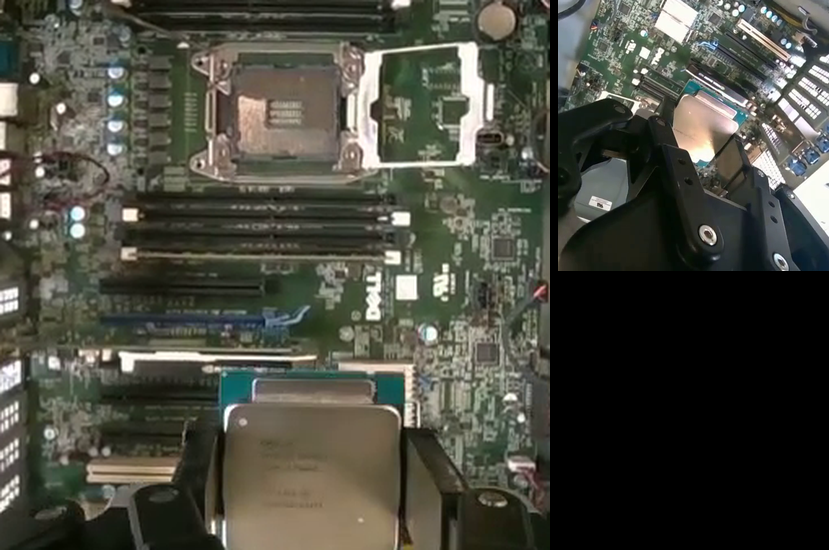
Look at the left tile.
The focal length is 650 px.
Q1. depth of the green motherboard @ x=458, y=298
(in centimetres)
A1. It's roughly 36.2 centimetres from the lens.

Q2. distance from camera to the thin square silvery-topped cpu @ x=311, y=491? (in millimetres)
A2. It's 156 millimetres away.

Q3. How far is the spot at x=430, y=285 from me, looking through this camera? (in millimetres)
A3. Maybe 361 millimetres.

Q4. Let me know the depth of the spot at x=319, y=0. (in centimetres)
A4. I'd say 34.6 centimetres.

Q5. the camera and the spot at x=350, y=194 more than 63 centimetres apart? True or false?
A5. False

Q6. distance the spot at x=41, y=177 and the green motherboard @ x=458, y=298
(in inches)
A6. Straight line: 9.4 inches.

